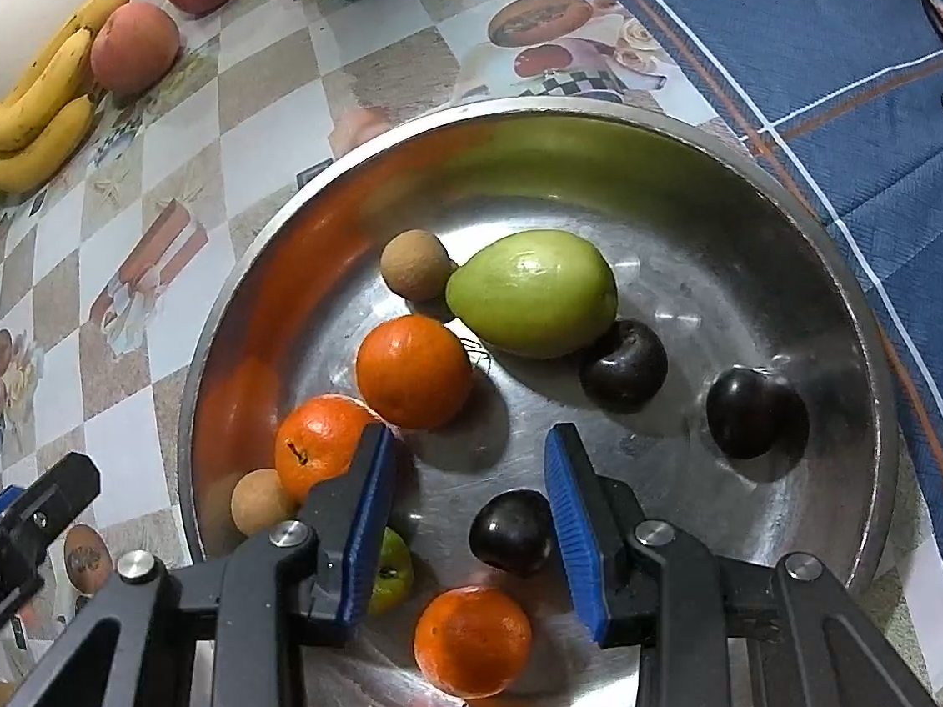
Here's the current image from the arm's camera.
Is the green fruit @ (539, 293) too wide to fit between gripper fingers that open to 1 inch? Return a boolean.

true

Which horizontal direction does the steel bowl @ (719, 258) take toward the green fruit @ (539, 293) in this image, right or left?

left

